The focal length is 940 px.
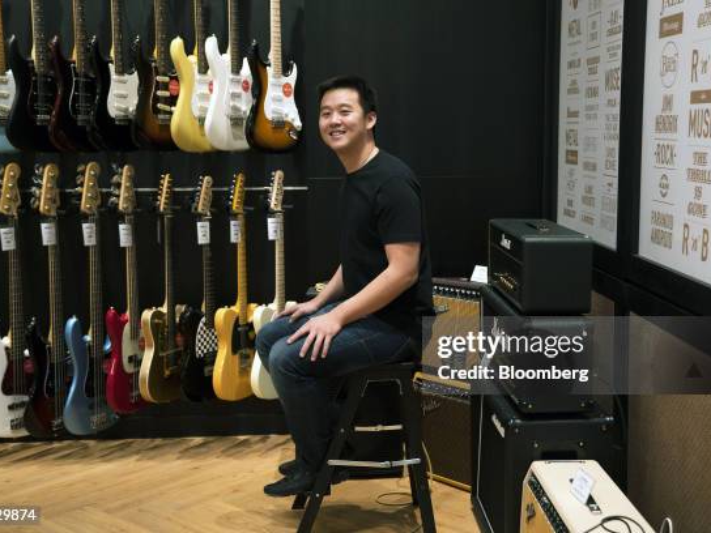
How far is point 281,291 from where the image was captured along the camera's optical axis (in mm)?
3987

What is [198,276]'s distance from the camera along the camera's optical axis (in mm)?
4199

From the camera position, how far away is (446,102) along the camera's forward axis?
4.07 metres

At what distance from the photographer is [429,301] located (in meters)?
2.98

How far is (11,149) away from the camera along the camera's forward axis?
153 inches

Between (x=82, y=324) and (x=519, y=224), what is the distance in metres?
2.21

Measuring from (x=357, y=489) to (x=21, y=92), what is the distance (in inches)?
81.8

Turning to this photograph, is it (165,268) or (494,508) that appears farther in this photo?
(165,268)

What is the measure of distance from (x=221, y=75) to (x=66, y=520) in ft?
6.02

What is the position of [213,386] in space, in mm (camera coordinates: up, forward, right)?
(-500, 3938, -593)

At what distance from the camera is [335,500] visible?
3.48 metres

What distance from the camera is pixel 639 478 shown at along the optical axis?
3.08 metres

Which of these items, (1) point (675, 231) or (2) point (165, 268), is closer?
(1) point (675, 231)

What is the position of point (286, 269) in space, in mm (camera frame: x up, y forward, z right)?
(-15, 4201, -306)

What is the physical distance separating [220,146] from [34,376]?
4.01 ft

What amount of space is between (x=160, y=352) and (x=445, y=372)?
1213mm

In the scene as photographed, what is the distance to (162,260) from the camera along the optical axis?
419 cm

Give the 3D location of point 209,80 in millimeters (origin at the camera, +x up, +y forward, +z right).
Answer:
(770, 3893, -603)

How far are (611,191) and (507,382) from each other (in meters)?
0.93

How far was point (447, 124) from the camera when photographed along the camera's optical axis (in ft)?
13.4

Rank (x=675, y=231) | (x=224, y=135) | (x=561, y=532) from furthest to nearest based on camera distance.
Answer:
1. (x=224, y=135)
2. (x=675, y=231)
3. (x=561, y=532)

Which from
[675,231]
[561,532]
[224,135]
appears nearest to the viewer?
[561,532]

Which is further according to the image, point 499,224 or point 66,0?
point 66,0
